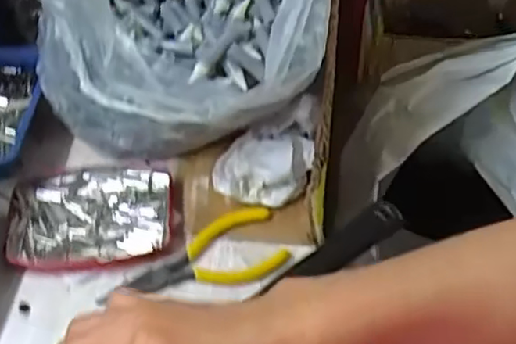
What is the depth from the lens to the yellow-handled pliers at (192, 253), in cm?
40.8
